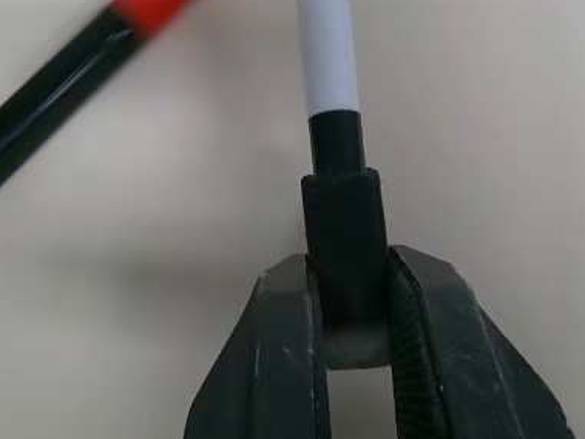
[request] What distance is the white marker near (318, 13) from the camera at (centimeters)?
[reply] 10 centimeters
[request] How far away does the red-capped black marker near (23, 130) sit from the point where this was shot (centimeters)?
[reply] 13 centimeters
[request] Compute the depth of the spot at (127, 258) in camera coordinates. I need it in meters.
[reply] 0.12 meters
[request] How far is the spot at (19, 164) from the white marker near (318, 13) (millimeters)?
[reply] 76 millimeters
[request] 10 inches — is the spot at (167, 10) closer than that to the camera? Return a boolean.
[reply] true
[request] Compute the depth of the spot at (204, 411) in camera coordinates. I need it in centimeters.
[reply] 7 centimeters
